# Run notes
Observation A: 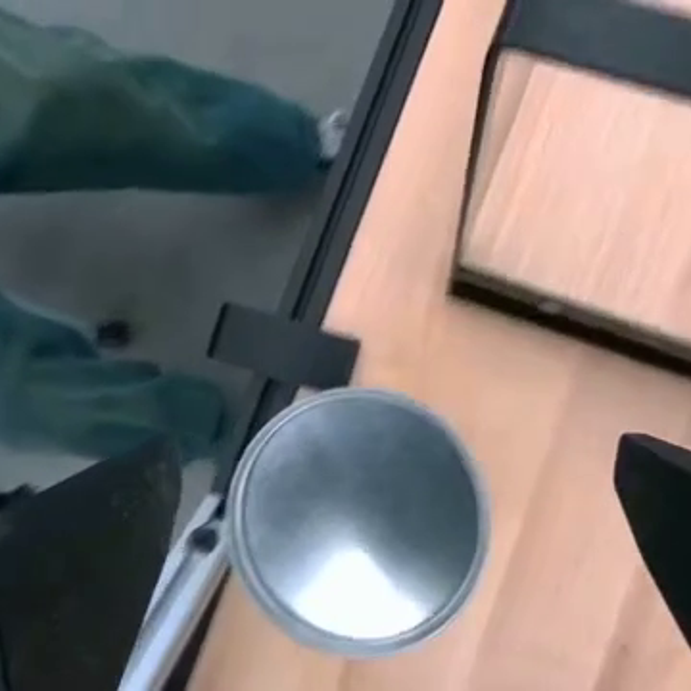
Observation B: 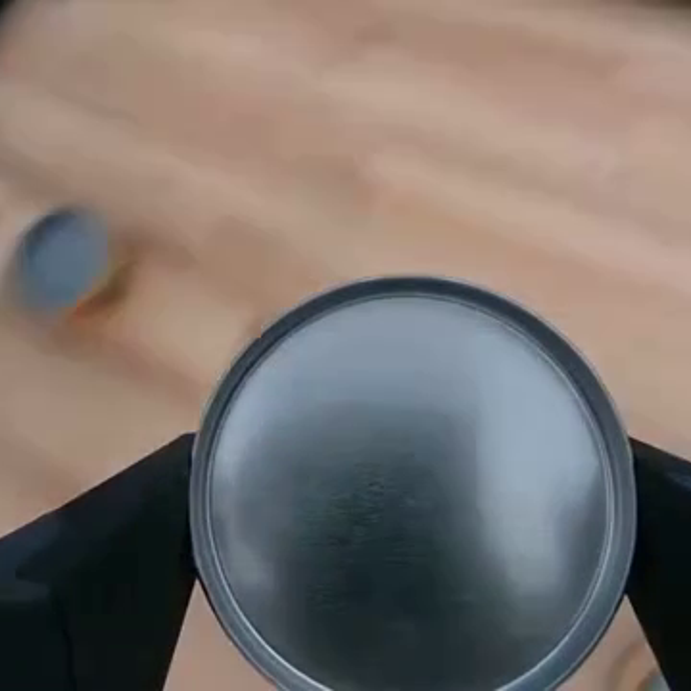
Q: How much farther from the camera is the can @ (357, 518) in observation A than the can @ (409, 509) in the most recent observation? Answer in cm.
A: 6.2 cm
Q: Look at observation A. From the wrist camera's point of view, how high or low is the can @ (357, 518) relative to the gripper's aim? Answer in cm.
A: down 4.4 cm
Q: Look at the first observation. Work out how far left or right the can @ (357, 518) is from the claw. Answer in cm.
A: left 0.8 cm
